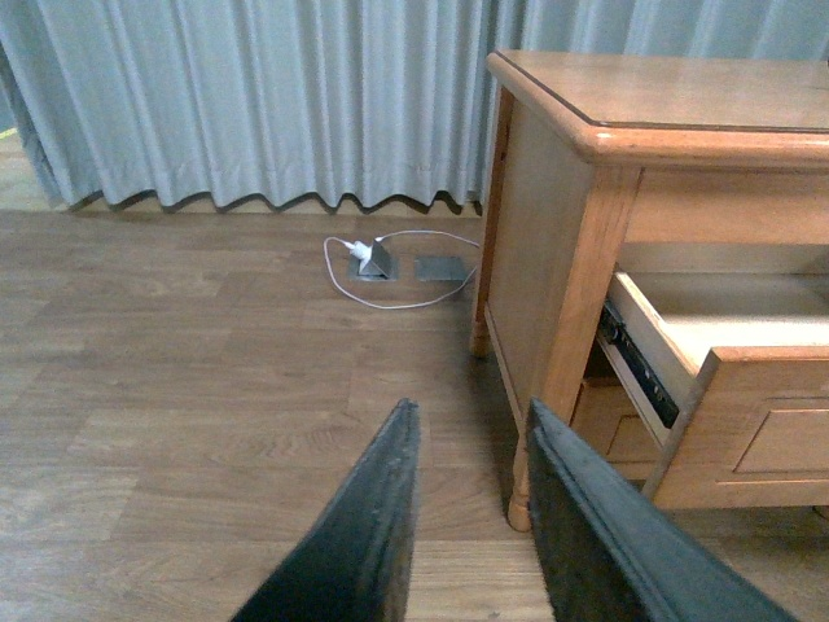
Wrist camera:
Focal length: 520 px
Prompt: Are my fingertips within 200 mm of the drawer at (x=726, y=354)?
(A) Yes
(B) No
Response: (B) No

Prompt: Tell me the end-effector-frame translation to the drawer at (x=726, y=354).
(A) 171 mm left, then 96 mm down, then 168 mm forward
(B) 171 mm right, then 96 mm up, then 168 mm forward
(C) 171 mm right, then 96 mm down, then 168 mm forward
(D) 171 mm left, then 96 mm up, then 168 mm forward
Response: (C) 171 mm right, then 96 mm down, then 168 mm forward

